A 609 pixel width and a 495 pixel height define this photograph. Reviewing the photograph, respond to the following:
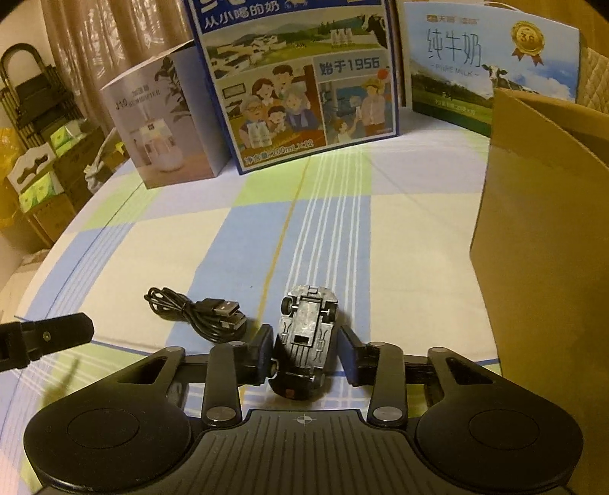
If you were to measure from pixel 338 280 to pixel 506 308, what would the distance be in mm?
116

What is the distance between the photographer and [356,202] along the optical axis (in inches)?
10.26

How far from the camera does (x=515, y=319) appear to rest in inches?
4.61

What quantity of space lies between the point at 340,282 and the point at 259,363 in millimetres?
111

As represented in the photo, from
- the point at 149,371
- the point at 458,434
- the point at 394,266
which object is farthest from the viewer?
the point at 394,266

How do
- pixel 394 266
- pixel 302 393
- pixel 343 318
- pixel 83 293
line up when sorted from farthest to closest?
1. pixel 83 293
2. pixel 394 266
3. pixel 343 318
4. pixel 302 393

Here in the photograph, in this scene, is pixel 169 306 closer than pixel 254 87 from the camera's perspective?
Yes

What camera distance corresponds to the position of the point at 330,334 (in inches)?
5.30

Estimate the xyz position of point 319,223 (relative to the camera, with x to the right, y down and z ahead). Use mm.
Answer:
(14, -36, 249)

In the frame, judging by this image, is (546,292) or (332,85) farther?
(332,85)

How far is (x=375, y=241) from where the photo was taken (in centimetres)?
22.2

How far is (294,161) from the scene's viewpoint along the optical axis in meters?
0.34

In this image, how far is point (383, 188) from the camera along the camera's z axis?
0.27 m

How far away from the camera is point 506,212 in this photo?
0.12 meters

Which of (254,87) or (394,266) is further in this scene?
(254,87)

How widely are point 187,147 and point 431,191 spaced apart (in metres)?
0.29

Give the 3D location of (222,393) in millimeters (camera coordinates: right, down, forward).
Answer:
(-21, 33, 66)

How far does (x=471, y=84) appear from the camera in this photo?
0.29m

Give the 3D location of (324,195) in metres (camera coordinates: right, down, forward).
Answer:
(0.021, -0.067, 0.276)

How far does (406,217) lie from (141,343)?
0.24m

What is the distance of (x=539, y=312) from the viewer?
3.64 inches

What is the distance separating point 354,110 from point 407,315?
0.854 feet

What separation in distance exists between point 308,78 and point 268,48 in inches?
2.29
